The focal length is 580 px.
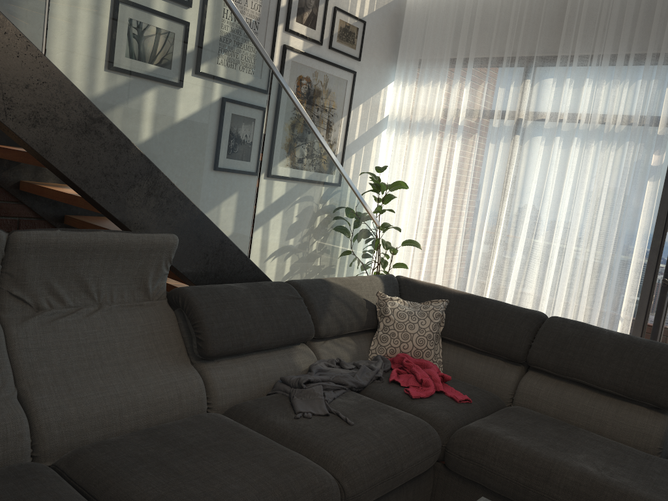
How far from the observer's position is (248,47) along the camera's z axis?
2.63m

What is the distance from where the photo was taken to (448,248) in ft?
16.3

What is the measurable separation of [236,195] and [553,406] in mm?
1769

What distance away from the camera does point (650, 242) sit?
423cm

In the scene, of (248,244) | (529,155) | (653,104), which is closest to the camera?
(248,244)

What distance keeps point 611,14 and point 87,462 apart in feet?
14.5

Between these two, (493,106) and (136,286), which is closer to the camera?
(136,286)

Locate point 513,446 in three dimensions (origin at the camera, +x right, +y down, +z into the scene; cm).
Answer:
(67, 73, 215)

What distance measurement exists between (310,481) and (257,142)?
163 cm

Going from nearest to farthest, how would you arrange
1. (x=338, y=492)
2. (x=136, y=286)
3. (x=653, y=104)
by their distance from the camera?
(x=338, y=492) < (x=136, y=286) < (x=653, y=104)

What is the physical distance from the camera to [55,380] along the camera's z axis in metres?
1.86

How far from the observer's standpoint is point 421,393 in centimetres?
251

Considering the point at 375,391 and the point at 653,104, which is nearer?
the point at 375,391

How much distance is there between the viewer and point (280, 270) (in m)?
3.06

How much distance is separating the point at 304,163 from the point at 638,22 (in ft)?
8.85

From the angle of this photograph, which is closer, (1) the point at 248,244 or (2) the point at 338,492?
(2) the point at 338,492

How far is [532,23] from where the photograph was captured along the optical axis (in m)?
4.52

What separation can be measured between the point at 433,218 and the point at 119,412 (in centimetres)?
356

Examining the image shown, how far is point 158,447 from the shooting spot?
69.5 inches

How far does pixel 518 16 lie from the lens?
468cm

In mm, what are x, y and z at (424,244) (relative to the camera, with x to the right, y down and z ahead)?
(816, -50, 5225)

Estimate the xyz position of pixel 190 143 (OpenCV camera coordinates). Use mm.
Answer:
(-620, -462, 2492)

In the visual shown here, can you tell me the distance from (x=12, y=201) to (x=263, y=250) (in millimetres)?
1395
